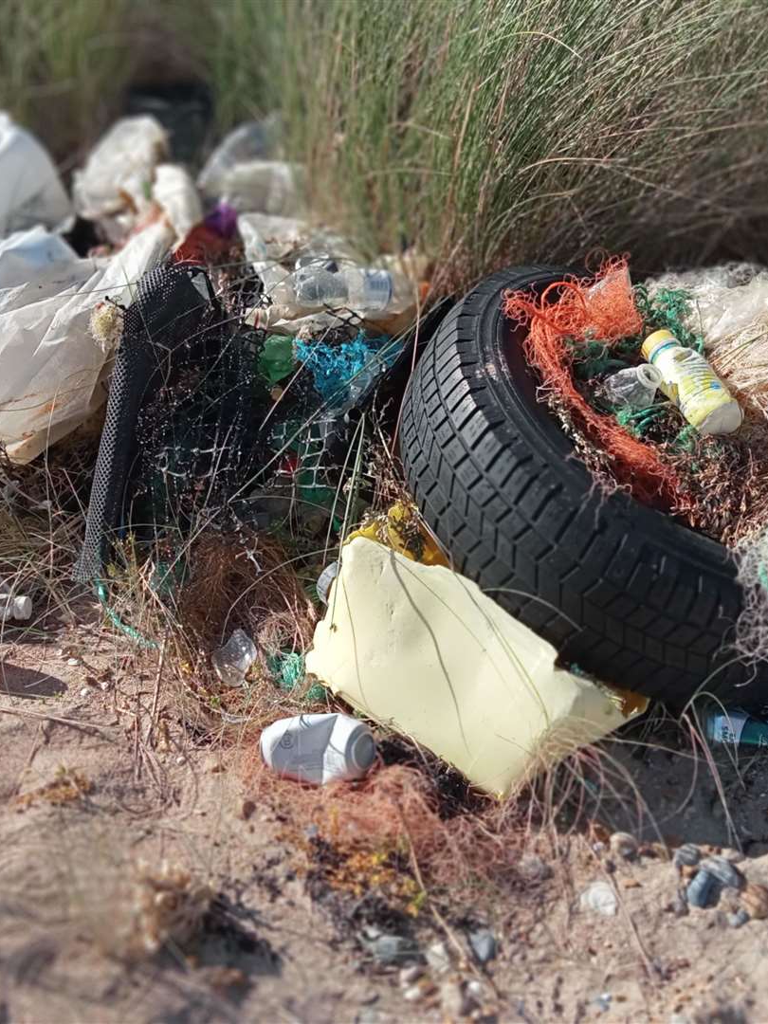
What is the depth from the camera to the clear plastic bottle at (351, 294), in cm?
272.3
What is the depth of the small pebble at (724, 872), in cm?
200.8
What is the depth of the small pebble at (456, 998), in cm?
184.5
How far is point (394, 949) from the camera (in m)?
1.893
